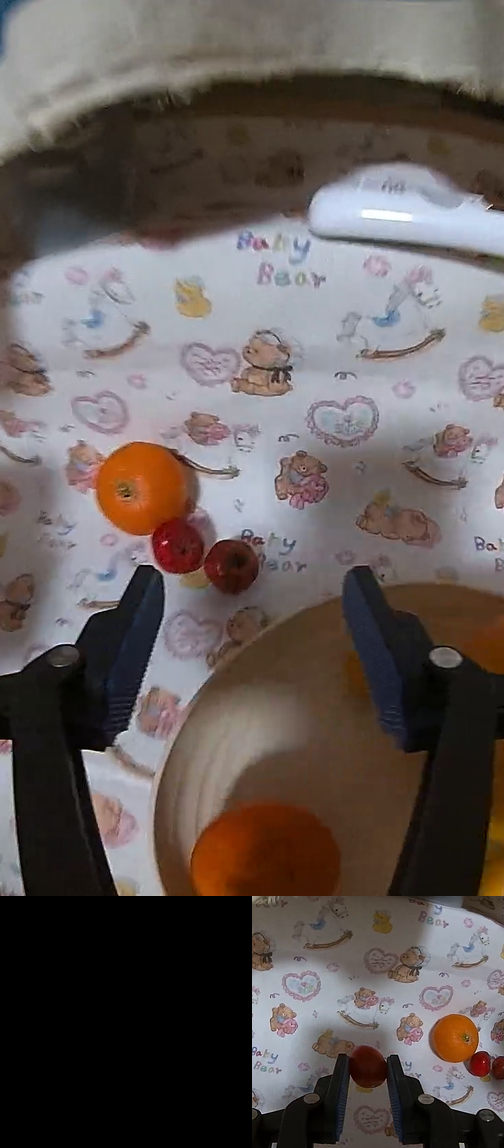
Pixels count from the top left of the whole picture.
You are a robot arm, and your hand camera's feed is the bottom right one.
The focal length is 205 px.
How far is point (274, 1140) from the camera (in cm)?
6.1
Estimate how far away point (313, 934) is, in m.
0.150
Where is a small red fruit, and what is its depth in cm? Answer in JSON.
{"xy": [367, 1066], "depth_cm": 11.6}
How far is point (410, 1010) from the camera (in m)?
0.205
